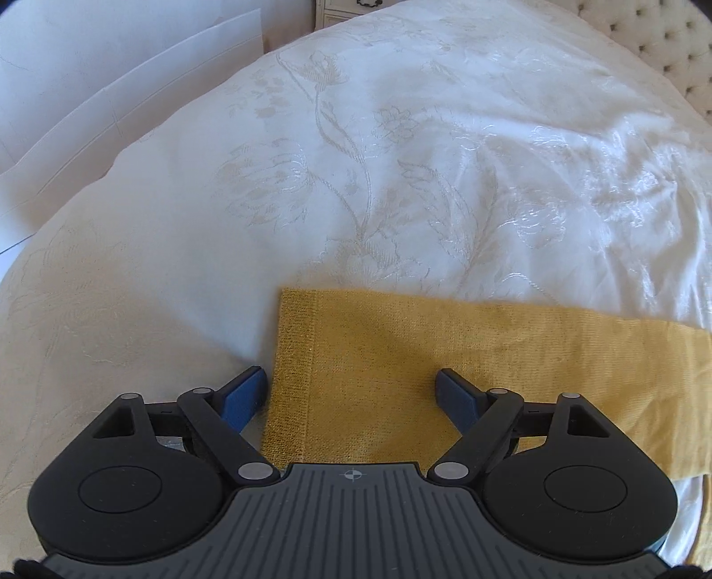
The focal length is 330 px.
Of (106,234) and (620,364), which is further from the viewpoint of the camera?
(620,364)

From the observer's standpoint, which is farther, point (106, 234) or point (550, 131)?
point (550, 131)

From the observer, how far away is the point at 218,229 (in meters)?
0.141

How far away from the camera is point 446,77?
0.801 ft

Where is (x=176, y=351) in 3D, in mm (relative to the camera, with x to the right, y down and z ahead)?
(-70, 22, 117)

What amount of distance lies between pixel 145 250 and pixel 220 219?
0.127 ft

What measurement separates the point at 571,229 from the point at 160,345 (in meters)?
0.261

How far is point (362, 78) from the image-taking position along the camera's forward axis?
0.205m

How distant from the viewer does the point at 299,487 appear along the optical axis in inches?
2.18

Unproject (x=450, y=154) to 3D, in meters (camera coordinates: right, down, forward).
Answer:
(0.063, -0.092, 0.195)

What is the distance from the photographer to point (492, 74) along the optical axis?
283 mm

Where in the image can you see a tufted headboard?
[667, 53]

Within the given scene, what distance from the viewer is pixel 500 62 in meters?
0.305

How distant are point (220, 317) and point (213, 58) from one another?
109.1 cm

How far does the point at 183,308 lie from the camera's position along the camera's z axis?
0.124m

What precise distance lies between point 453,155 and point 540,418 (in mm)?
171

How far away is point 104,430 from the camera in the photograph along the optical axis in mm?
67

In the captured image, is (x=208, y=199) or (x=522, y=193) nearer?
(x=208, y=199)
